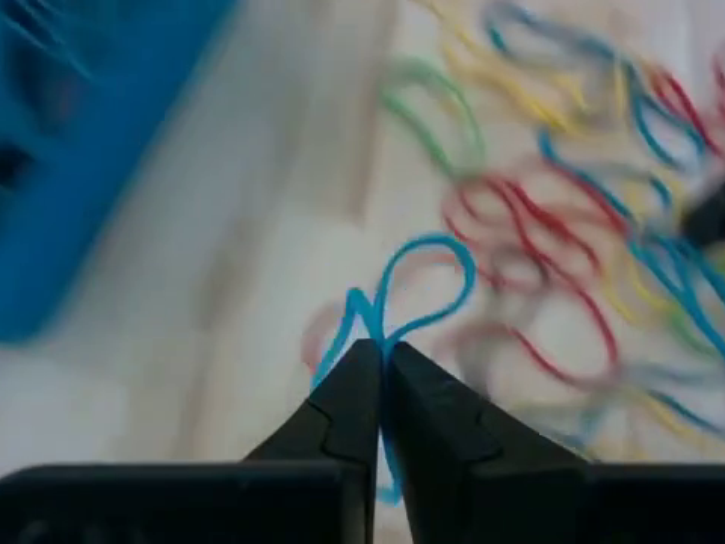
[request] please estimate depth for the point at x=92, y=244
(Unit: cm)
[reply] It's 21.0 cm away.
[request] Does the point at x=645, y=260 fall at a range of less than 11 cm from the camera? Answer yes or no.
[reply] no
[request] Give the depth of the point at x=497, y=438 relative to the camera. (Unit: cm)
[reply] It's 6.4 cm away.
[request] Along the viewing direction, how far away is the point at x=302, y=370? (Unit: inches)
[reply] Depth: 8.2 in.
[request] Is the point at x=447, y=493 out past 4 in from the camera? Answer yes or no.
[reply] no
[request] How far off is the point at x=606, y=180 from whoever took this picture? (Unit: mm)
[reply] Maybe 263 mm.
